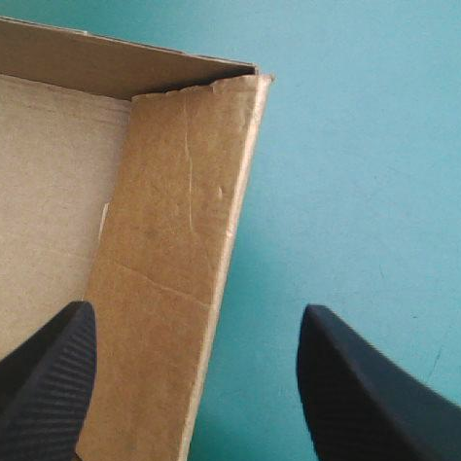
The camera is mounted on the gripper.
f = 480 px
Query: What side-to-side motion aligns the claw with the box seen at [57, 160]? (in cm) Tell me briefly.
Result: Approximately 7.7 centimeters left.
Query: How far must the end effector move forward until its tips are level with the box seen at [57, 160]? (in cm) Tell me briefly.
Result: The box seen at [57, 160]: 15.9 centimeters.
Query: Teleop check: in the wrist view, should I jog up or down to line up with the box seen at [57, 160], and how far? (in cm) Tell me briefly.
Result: 0.4 centimeters up in the wrist view.
